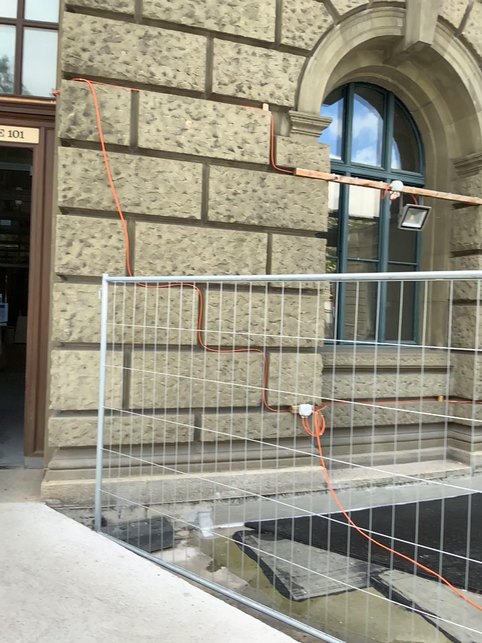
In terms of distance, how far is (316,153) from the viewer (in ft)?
15.4

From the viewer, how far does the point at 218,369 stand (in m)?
4.38

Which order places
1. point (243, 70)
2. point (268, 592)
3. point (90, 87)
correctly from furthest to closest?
point (243, 70), point (90, 87), point (268, 592)

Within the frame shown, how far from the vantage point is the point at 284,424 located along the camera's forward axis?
4605 millimetres

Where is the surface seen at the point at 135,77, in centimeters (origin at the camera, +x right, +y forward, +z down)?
(-83, 416, -187)

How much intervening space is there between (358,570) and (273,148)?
3318 mm

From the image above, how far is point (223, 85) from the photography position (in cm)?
438

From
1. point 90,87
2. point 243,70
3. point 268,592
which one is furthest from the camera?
point 243,70

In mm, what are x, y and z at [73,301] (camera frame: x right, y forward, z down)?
(-1275, 4039, -137)

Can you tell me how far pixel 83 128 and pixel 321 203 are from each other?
2047mm

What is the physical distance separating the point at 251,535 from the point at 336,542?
65 centimetres

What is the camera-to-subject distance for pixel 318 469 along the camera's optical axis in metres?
4.64

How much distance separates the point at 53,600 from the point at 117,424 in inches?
59.3

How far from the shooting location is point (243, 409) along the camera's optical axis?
446cm

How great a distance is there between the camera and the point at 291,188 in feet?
15.0

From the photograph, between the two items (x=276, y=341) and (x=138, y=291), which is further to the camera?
(x=276, y=341)

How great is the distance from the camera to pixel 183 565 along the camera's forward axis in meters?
3.65

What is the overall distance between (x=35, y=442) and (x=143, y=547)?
131cm

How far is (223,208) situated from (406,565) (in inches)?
118

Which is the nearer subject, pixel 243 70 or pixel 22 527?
pixel 22 527

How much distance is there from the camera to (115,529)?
3.90 meters

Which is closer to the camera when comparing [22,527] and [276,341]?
[22,527]

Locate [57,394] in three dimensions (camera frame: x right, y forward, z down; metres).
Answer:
(-1.39, 4.03, 0.56)
